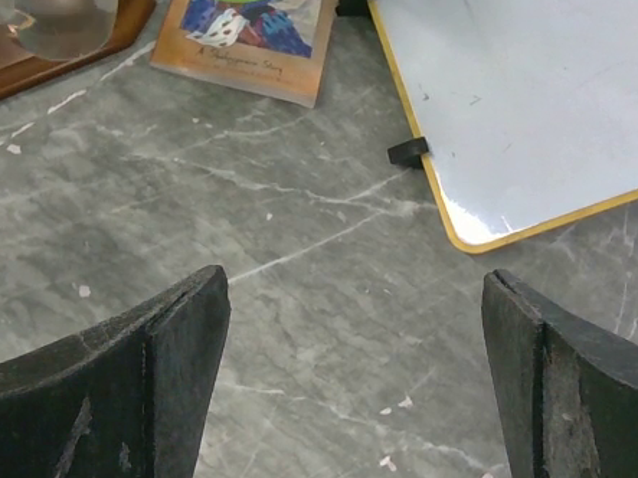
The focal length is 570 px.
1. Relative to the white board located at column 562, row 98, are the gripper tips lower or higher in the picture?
The gripper tips are lower in the picture.
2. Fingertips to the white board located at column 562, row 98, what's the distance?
My estimate: 0.318 m.
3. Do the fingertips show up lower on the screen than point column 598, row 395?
No.
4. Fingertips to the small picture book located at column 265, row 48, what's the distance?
My estimate: 0.349 m.
